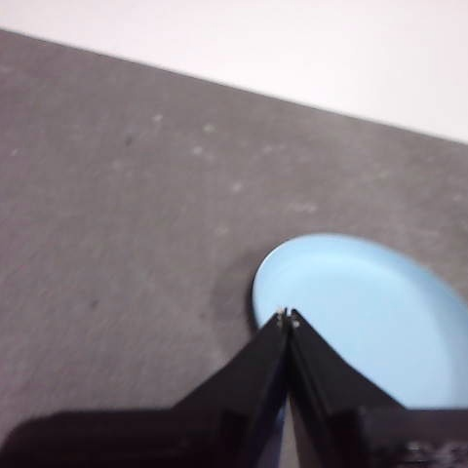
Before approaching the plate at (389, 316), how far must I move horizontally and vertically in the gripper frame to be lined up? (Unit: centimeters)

8.9 right, then 13.0 down

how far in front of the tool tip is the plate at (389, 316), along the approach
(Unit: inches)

8.7

